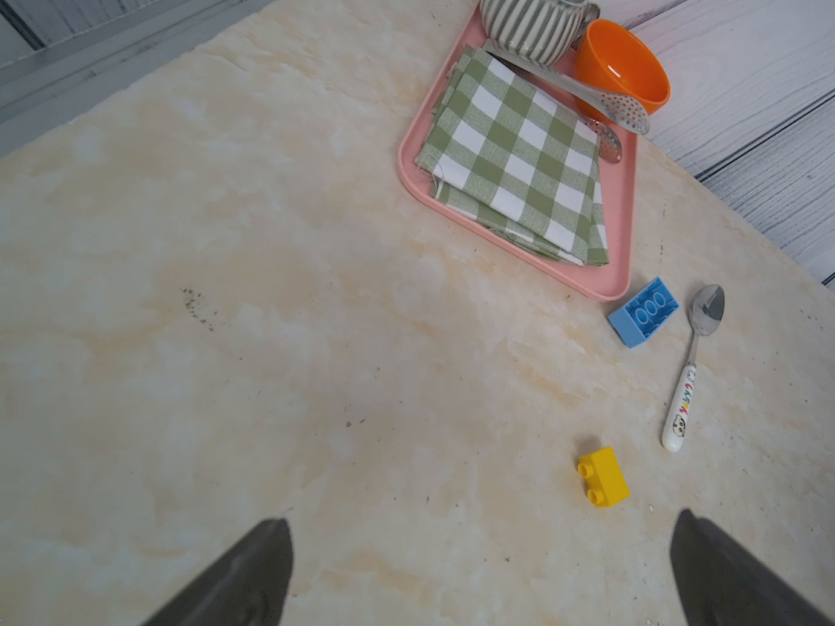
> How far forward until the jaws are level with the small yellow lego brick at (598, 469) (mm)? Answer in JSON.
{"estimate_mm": 128}
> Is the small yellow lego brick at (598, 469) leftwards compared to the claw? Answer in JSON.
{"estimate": false}
